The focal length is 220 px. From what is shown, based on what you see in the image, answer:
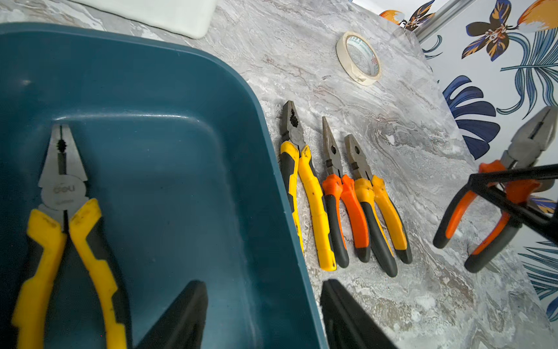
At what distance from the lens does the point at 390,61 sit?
0.480 metres

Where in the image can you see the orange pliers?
(518, 191)

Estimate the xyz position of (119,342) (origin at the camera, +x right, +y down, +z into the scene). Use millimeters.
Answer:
(-88, 87, 117)

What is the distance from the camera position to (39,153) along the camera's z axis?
133mm

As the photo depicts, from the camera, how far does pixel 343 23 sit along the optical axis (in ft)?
1.400

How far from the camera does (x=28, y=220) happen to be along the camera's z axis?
12.3 cm

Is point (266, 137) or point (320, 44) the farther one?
point (320, 44)

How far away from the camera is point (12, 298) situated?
0.106 m

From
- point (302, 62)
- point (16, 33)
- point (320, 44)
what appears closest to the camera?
point (16, 33)

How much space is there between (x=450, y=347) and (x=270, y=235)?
29.5 centimetres

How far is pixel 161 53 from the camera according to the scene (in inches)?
5.46

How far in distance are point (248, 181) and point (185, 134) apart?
0.236 ft

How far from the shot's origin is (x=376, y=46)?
1.533 feet

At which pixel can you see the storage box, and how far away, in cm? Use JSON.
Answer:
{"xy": [193, 87], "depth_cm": 16.8}

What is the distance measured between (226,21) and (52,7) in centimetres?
16.6

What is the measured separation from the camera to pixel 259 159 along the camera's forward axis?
0.160 meters

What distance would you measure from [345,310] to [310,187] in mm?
159

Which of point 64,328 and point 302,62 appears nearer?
point 64,328

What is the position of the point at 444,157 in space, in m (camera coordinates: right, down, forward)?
(0.325, -0.033, 0.453)

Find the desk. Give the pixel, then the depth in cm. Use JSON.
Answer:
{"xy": [397, 291], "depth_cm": 26.8}
